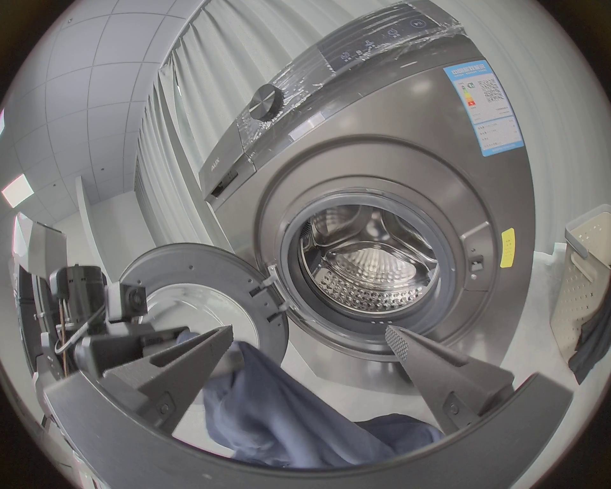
The depth of the surface at (417, 125) is 5.4 in.
Comparing the surface at (376, 292) and the surface at (186, 307), the more distant object is the surface at (376, 292).
In this image, the surface at (247, 236) is behind the surface at (254, 107) by roughly 6.3 in.
Given the surface at (209, 317) and the surface at (411, 196), the farther one from the lens is the surface at (209, 317).
